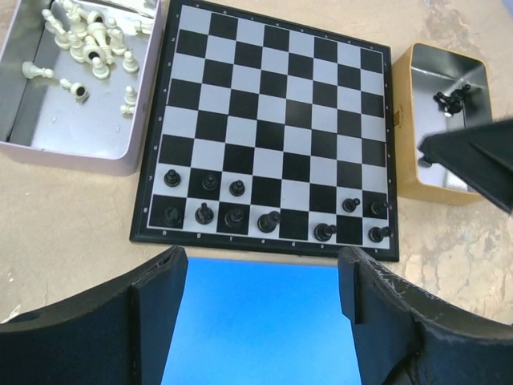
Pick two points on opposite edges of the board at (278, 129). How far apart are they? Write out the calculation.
Physical size ≈ 27.7 cm
Endpoints: (150, 119), (393, 139)
Size in pixels = sqrt((393 - 150)^2 + (139 - 119)^2) = 244 px
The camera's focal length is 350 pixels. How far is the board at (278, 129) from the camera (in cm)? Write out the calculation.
Depth = focal length * physical size / size in pixels = 350 * 27.7 / 244 = 39.7 cm
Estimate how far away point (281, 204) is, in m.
0.360
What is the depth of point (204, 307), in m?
0.326
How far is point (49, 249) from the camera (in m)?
0.308
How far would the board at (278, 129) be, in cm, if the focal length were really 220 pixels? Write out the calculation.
Depth = focal length * physical size / size in pixels = 220 * 27.7 / 244 = 25.0 cm
